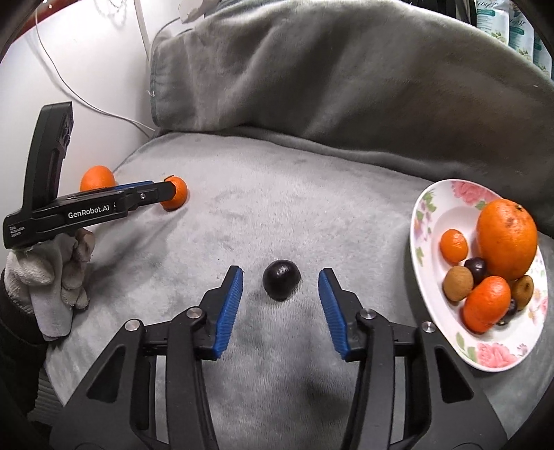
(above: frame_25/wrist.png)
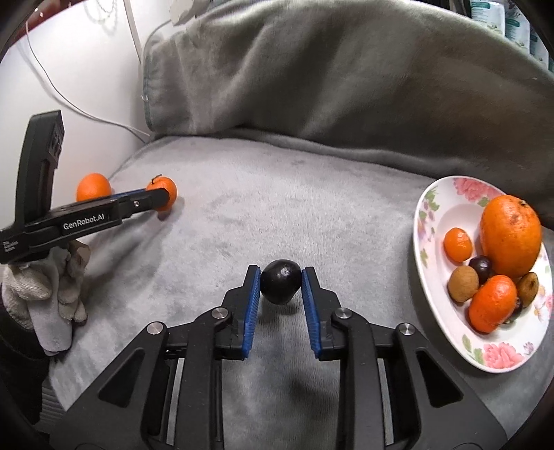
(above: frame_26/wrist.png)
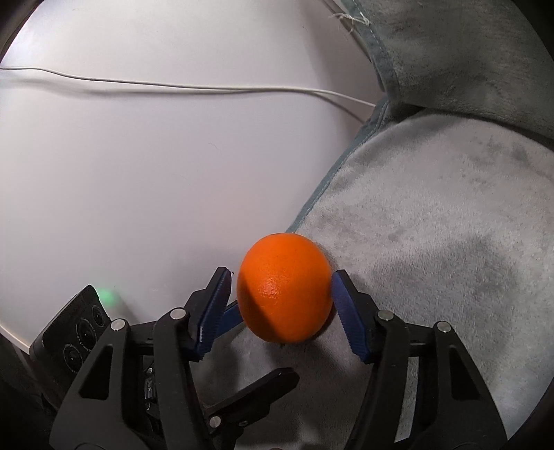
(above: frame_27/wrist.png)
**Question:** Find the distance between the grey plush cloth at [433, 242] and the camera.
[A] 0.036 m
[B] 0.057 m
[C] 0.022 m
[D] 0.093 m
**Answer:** D

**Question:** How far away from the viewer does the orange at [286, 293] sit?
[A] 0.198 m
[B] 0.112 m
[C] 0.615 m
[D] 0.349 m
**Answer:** B

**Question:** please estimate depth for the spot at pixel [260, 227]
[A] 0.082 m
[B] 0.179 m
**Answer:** B

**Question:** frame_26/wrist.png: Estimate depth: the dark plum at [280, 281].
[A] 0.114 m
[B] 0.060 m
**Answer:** A

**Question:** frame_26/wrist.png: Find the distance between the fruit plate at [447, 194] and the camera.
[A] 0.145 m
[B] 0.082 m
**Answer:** A

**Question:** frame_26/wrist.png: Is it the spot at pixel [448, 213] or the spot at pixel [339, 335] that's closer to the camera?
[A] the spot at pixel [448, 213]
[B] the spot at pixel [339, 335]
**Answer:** B

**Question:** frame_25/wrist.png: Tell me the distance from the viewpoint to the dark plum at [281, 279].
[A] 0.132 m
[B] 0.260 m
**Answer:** A

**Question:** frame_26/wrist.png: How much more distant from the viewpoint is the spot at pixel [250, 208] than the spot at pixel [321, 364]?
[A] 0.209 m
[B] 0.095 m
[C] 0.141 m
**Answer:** B

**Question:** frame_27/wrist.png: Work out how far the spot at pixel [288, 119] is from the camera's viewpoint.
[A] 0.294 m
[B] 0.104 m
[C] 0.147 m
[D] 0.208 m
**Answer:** C

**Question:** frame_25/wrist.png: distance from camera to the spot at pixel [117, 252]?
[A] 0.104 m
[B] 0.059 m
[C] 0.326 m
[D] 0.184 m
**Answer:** D

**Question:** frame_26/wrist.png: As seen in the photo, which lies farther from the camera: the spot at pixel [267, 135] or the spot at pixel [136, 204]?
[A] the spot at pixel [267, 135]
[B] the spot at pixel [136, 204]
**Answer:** A

